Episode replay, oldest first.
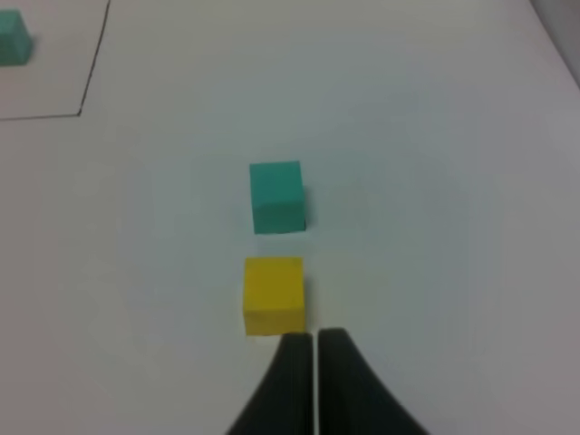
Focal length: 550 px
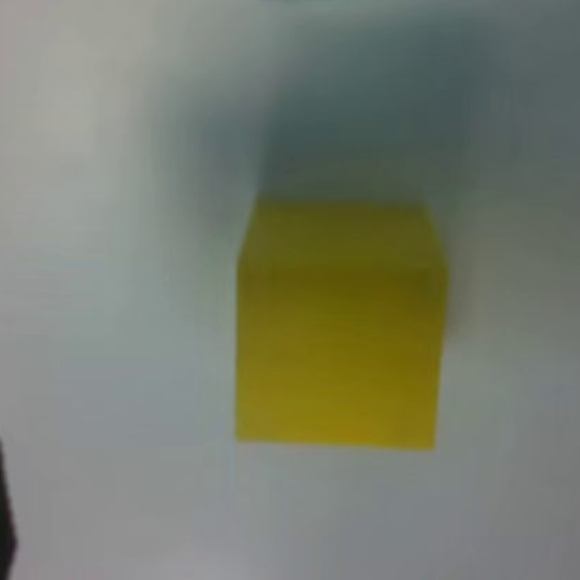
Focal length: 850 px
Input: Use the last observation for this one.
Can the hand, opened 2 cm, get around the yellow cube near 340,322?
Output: Nope.
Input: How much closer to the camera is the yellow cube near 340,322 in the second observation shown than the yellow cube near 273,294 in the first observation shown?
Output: 20.1 cm.
